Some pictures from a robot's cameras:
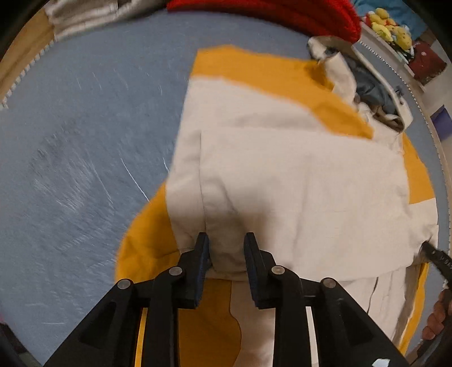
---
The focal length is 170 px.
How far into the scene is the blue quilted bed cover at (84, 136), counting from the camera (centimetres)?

About 16.2 centimetres from the camera.

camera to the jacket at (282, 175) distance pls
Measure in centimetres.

About 13.6 centimetres.

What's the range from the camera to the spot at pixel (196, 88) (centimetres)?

It's about 17.3 centimetres away.

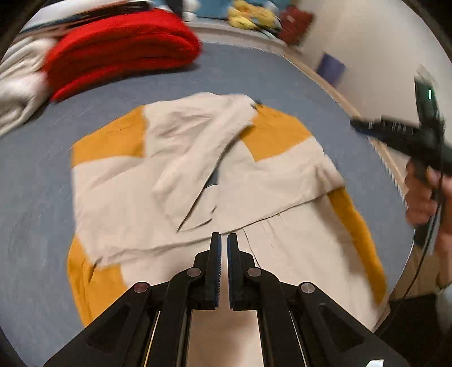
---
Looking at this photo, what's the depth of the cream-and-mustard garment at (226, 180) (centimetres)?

Maybe 31.0 centimetres.

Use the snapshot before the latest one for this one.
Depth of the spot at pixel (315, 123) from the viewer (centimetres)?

Somewhere near 16.4 centimetres.

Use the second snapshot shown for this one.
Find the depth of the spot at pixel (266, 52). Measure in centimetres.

It's roughly 95.6 centimetres from the lens.

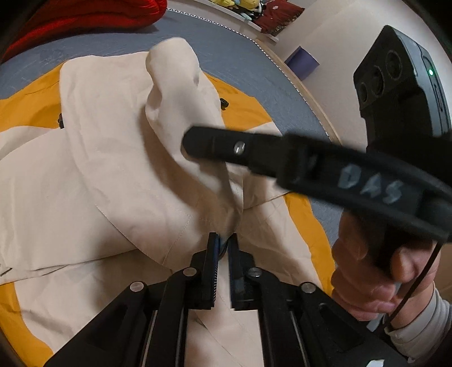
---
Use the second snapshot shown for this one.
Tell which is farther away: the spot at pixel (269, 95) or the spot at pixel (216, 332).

The spot at pixel (269, 95) is farther.

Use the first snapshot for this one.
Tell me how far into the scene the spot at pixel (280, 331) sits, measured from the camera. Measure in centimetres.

The camera is 4.3 centimetres from the spot at pixel (280, 331).

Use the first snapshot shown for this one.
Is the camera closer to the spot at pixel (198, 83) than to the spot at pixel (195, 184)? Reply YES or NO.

NO.

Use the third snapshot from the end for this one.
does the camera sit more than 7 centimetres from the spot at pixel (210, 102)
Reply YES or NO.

YES.

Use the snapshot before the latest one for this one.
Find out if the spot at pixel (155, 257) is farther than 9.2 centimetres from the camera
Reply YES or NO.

YES.

